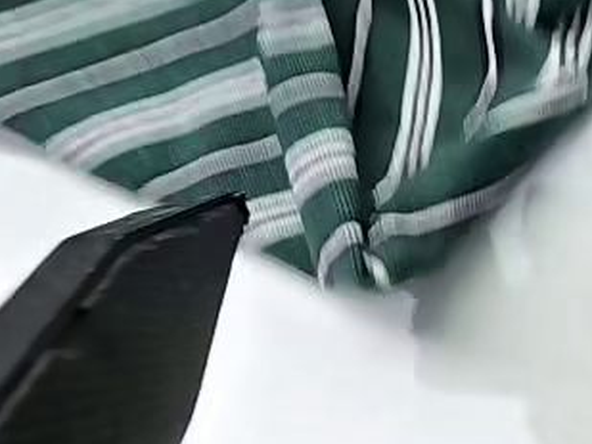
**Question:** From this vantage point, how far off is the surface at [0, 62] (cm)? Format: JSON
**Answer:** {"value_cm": 18.7}

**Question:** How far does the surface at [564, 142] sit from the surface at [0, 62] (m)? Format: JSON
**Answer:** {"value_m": 0.164}

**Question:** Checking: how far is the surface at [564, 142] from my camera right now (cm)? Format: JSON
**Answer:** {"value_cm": 14.0}

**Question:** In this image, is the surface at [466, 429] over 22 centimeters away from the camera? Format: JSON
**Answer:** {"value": false}

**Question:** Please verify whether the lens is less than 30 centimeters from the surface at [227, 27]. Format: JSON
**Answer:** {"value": true}

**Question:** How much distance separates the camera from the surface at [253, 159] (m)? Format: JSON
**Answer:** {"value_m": 0.160}

